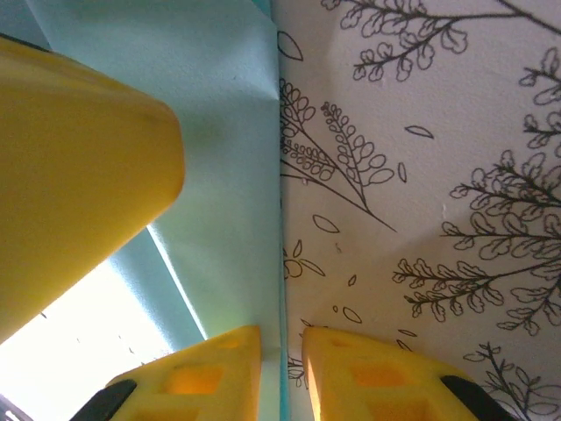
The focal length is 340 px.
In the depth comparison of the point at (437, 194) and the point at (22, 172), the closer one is the point at (22, 172).
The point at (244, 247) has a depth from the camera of 0.09 m.
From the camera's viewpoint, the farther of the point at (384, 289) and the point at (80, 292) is the point at (80, 292).
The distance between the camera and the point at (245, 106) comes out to 0.07 m.
